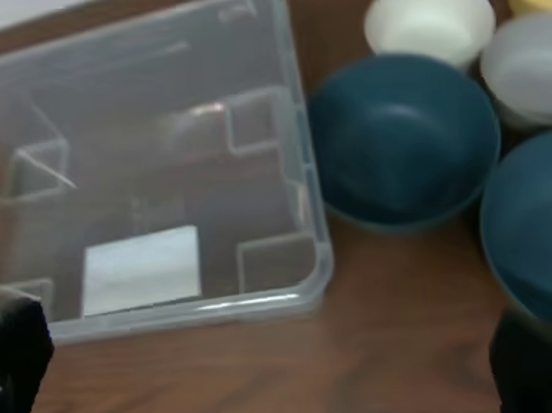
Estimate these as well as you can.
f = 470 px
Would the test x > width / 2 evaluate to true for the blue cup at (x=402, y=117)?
Yes.
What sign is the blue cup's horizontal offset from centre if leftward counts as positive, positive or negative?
Negative.
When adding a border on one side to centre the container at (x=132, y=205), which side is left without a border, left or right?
Right.
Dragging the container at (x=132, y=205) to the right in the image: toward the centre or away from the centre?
Toward the centre.
